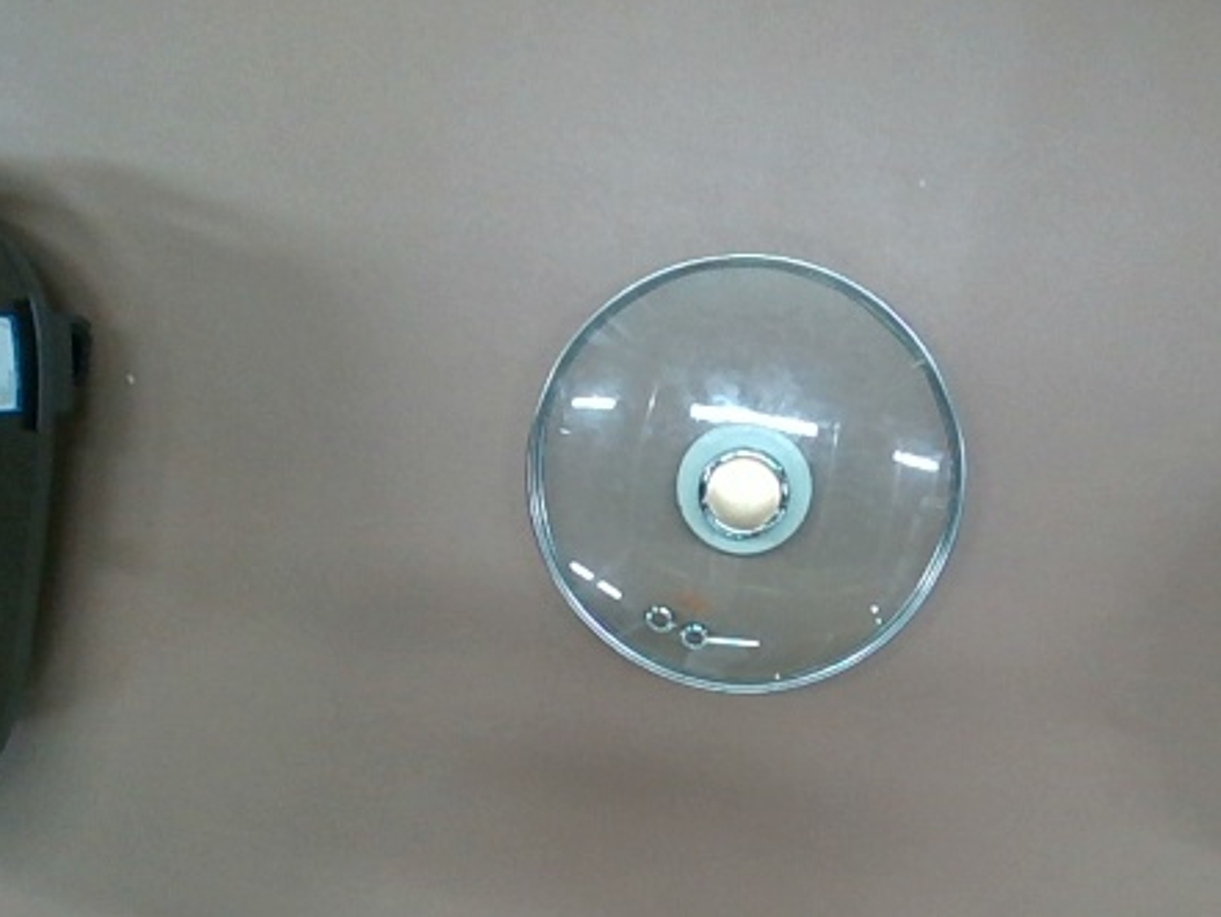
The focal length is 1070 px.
Guess how far the lid at pixel 747,448 is from the lens.
Options: 0.16 m | 0.56 m | 0.30 m
0.56 m

Planning a pinch grasp: is the lid at pixel 747,448 narrower than the 0.13 m finger gap?
Options: Yes | No
No

